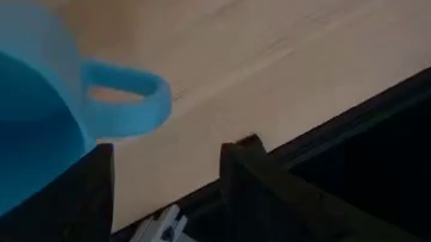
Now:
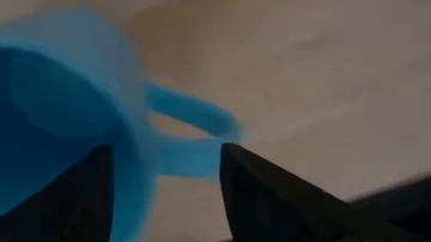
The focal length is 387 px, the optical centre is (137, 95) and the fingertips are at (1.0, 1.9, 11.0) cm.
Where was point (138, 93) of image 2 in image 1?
[76, 72]
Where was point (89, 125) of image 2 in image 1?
[35, 107]
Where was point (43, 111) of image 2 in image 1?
out of view
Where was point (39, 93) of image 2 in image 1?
out of view
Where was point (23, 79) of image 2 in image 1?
out of view
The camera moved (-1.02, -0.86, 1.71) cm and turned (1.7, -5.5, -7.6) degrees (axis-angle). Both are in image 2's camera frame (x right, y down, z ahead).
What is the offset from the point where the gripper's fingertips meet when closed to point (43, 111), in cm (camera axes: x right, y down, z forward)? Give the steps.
Match in image 1: out of view, so can't triangulate
Depth: about 21.5 cm
Right of the camera = (x - centre x) * depth / focal length = (43 - 137) * 21.5 / 387 = -5.2 cm
Down from the camera = (y - centre y) * depth / focal length = (111 - 95) * 21.5 / 387 = 0.9 cm
From the fingertips = (right, down, depth) - fingertips = (-5.2, 0.9, 21.5) - (1.0, 1.9, 11.0) = (-6.2, -1.0, 10.5) cm
Between the fingers? no
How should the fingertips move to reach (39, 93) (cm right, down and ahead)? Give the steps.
Match in image 1: out of view, so can't triangulate
Depth: about 21.1 cm
Right of the camera = (x - centre x) * depth / focal length = (39 - 137) * 21.1 / 387 = -5.3 cm
Down from the camera = (y - centre y) * depth / focal length = (93 - 95) * 21.1 / 387 = -0.1 cm
From the fingertips = (right, down, depth) - fingertips = (-5.3, -0.1, 21.1) - (1.0, 1.9, 11.0) = (-6.3, -2.0, 10.1) cm
Between the fingers? no
